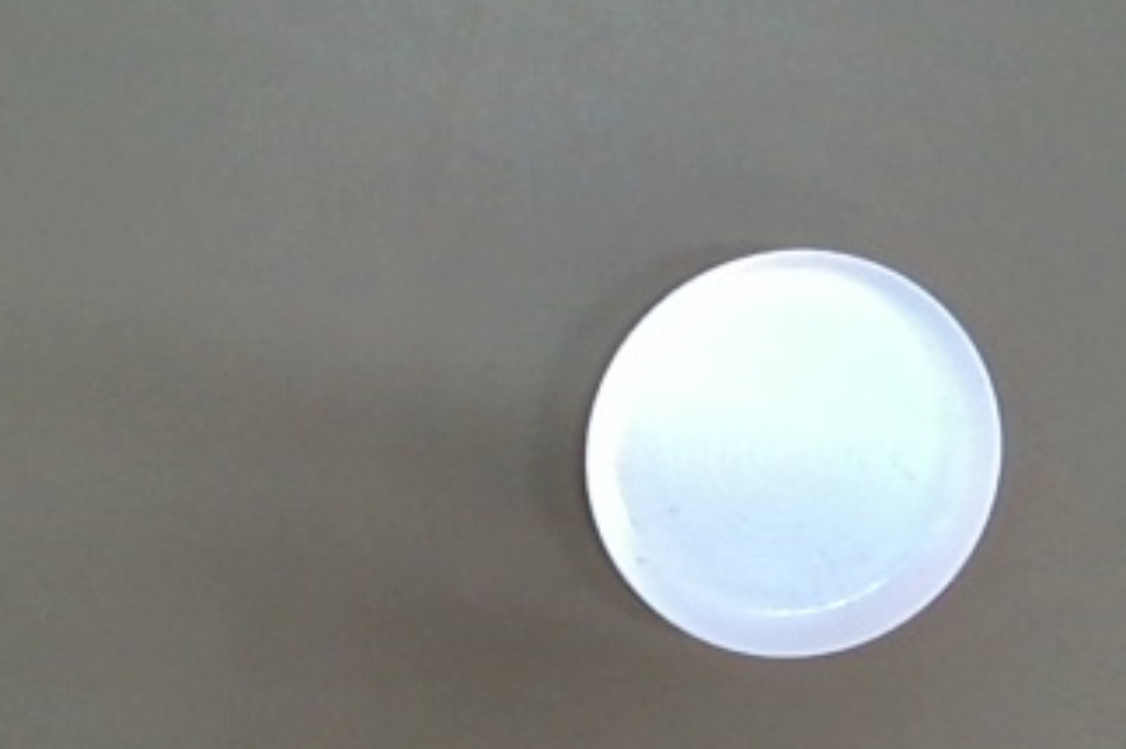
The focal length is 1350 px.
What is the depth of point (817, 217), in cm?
59.7
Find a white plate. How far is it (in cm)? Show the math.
Pixel: (796, 426)
Edges: (587, 454), (998, 454)
Apparent size = 998 − 587 = 411 px
Physical size ≈ 18.2 cm
Distance from the camera = focal length × physical size / apparent size = 1350 × 18.2 / 411 = 59.8 cm
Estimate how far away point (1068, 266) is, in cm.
60.2
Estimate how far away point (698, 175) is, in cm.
59.4
